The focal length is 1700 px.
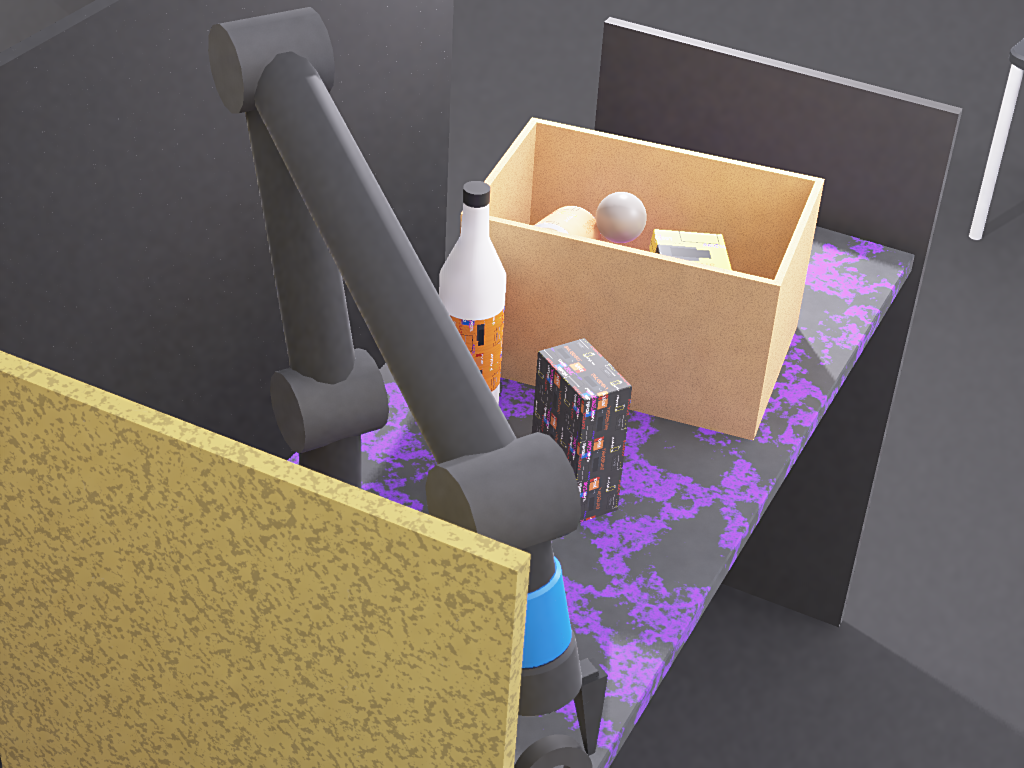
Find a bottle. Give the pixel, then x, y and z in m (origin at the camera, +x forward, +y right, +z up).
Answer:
[476,286], at (1.902, -0.040, 0.109)

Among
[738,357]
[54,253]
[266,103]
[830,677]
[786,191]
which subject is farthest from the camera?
[830,677]

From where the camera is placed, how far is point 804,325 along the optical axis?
222.0cm

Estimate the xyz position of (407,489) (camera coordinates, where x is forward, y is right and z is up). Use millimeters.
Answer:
(1913, -118, -119)

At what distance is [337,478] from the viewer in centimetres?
173.8

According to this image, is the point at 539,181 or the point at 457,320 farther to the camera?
the point at 539,181

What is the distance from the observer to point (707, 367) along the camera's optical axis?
198.1cm

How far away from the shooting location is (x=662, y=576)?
71.65 inches

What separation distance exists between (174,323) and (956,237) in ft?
7.561

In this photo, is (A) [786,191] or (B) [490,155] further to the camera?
(B) [490,155]

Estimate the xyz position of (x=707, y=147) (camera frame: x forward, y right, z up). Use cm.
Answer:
(247.8, 28.6, 34.6)

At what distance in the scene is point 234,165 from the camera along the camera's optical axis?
211.3 centimetres

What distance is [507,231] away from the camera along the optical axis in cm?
196.8

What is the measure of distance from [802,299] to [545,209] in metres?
0.365

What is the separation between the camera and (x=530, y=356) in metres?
2.059

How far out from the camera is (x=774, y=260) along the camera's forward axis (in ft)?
7.098

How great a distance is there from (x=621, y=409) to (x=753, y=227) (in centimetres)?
44.6

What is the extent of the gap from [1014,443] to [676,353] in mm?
1515
